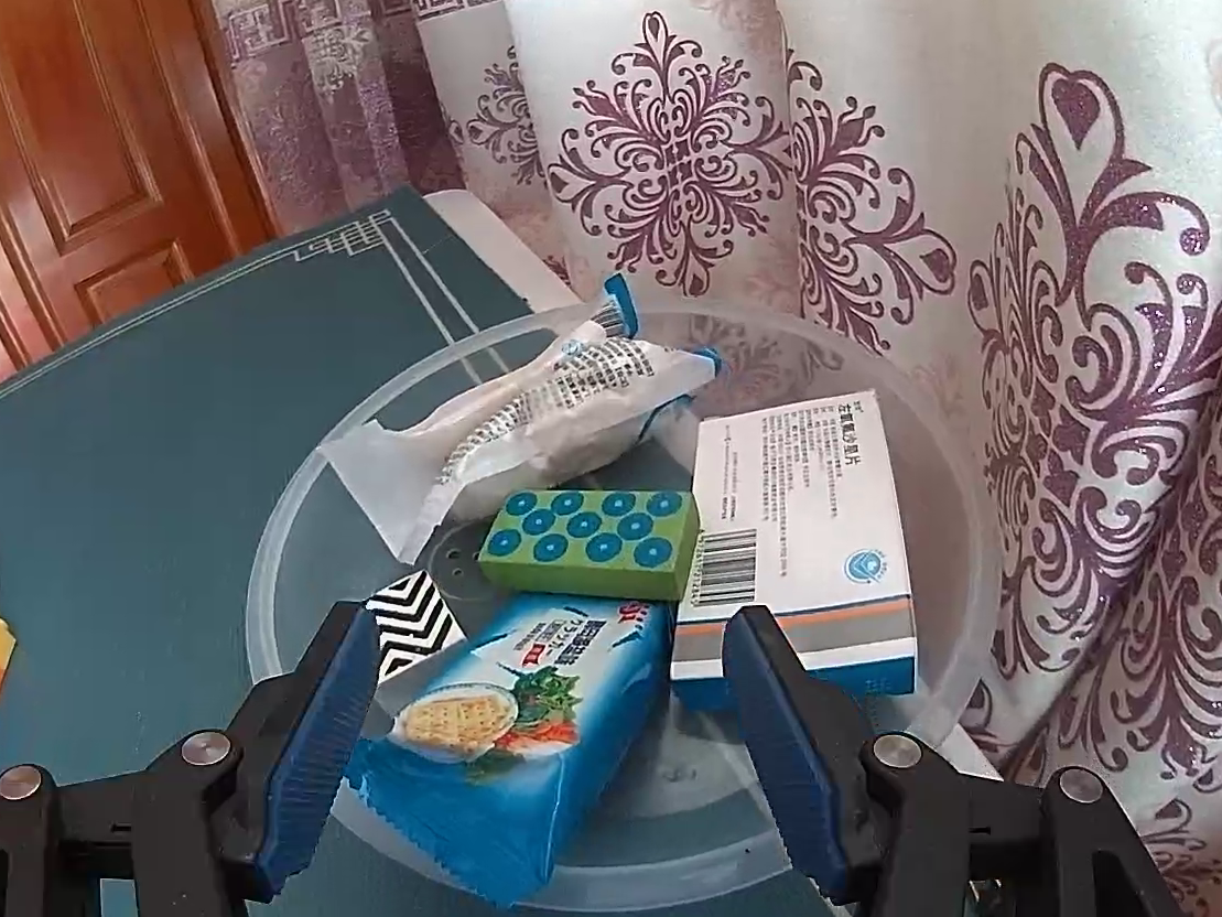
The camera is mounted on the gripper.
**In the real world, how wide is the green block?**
0.032 meters.

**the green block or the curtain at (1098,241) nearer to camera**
The curtain.

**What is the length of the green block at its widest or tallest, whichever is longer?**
0.061 meters.

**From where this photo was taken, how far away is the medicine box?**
0.177 meters.

